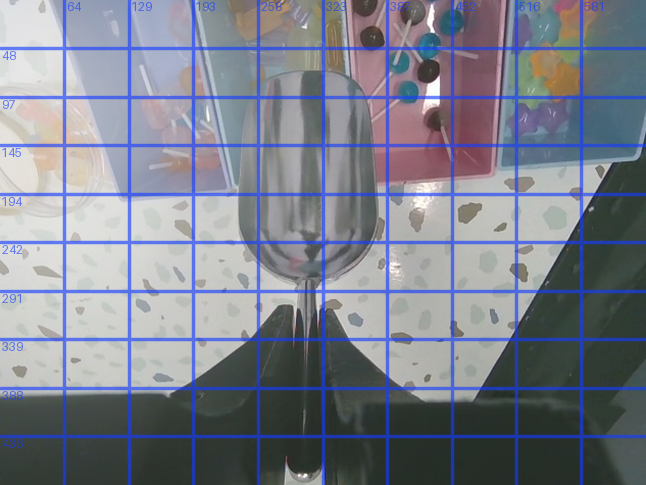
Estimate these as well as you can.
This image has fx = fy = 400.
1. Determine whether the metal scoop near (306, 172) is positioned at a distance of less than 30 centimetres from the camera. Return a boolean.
True
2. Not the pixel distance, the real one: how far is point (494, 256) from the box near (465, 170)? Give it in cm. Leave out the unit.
11.7
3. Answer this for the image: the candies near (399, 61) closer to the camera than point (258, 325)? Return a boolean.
True
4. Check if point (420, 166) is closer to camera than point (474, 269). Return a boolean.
True
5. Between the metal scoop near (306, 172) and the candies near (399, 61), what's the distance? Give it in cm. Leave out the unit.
14.9
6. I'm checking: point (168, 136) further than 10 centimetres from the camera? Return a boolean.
True
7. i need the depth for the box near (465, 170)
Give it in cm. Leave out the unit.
22.5
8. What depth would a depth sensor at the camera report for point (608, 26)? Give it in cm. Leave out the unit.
22.1
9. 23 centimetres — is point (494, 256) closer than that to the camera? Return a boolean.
False
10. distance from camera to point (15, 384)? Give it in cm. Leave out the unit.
43.1
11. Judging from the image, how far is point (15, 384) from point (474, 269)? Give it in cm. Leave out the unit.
48.8
